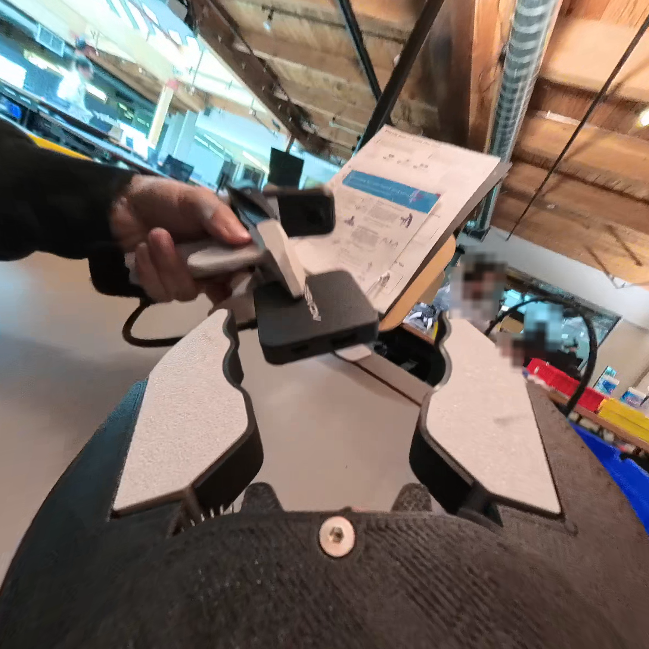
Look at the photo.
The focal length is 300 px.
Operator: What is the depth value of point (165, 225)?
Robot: 8.9 inches.
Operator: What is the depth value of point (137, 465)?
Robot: 2.6 inches.
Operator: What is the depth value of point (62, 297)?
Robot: 12.7 inches.
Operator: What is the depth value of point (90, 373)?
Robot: 9.4 inches.
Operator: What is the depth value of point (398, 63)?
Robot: 35.1 inches.
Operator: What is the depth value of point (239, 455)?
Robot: 2.7 inches.
